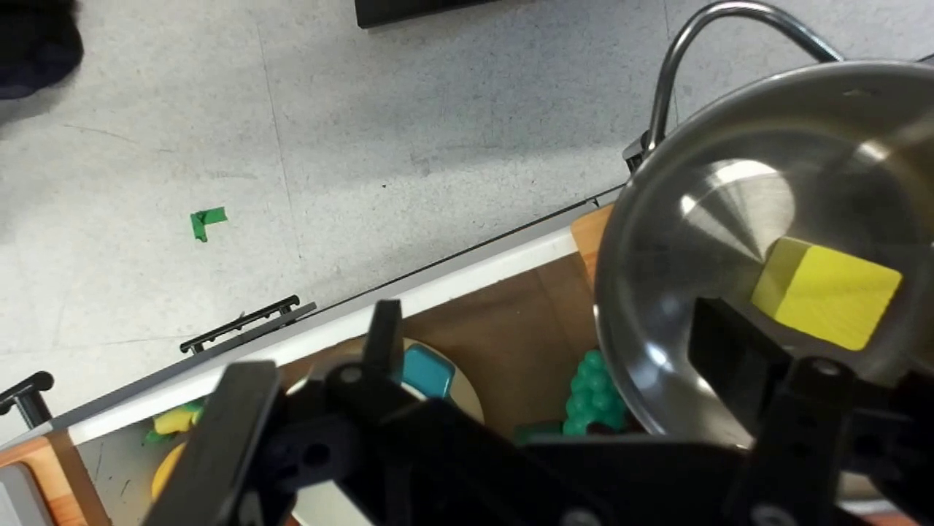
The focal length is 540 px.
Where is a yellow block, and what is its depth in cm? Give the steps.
Location: (832, 292)
Opposite edges: (809, 335), (839, 250)
Apparent span = √((839 − 809)² + (335 − 250)²) = 90 px
True span ≈ 3.4 cm
Depth = focal length × true span / apparent span = 540 × 3.4 / 90 = 20.4 cm
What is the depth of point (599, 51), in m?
0.769
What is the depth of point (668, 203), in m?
0.213
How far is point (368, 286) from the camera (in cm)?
91.5
